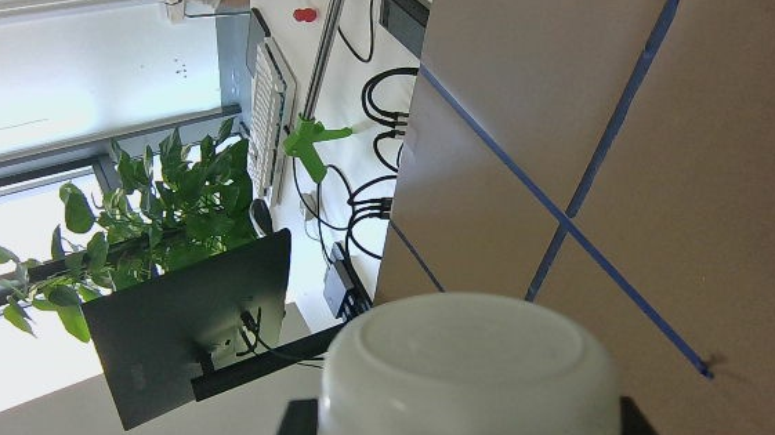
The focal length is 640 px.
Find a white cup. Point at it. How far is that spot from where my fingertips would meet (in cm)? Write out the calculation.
Where the fingertips would meet: pixel (457, 427), depth ~ 16.0 cm
White cup: pixel (470, 406), depth ~ 10.4 cm
Forward = object depth - fingertip depth = 10.4 - 16.0 = -5.6 cm
Right of the fingertips ~ -0.2 cm
Down from the fingertips ~ -2.4 cm
Straight-line distance = sqrt(forward**2 + right**2 + down**2) = sqrt((-5.6)**2 + (-0.2)**2 + (-2.4)**2) = 6.1 cm
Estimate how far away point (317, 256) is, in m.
1.34
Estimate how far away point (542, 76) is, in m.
0.52
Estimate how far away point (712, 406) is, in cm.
46.6
